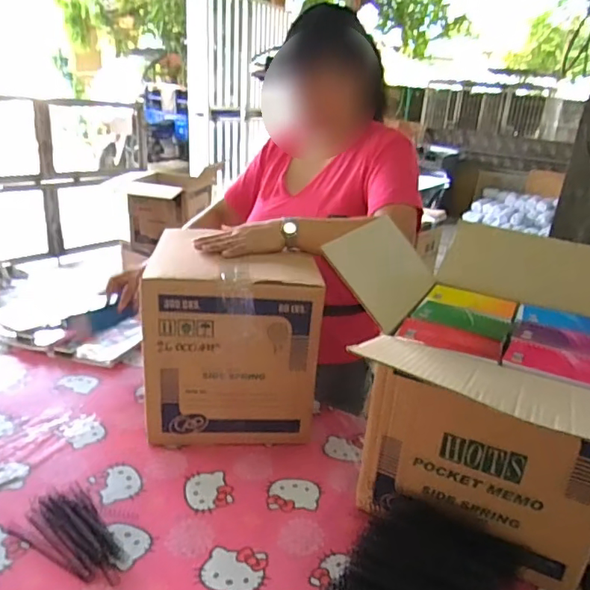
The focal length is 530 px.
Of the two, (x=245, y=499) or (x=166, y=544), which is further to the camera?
(x=245, y=499)

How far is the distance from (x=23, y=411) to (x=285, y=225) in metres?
0.576

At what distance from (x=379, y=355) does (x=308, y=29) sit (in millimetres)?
827

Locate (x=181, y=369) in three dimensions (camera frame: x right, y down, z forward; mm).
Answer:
(-180, 119, 833)

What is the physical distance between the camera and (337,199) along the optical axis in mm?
1148

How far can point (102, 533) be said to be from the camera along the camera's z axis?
0.690 metres

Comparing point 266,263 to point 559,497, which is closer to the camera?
point 559,497

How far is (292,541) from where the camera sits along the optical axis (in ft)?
2.315

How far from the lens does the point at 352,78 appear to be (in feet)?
3.739

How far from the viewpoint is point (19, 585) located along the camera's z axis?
0.615 metres

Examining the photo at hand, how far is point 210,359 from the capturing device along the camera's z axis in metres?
0.835

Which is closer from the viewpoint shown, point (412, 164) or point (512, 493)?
point (512, 493)

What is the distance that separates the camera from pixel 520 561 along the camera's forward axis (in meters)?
0.647

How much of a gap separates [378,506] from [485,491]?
15.3cm

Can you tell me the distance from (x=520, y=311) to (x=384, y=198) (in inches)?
15.54

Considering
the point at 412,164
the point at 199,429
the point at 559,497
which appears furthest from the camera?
the point at 412,164

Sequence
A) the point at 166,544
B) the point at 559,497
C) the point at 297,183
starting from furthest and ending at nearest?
the point at 297,183
the point at 166,544
the point at 559,497

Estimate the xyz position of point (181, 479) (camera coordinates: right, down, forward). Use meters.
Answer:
(-0.177, 0.288, 0.809)

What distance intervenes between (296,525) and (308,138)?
79.6 cm

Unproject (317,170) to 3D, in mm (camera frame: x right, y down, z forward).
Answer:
(52, -273, 1181)

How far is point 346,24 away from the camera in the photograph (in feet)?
3.656

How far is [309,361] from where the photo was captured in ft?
2.800

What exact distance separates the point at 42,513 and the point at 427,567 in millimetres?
523
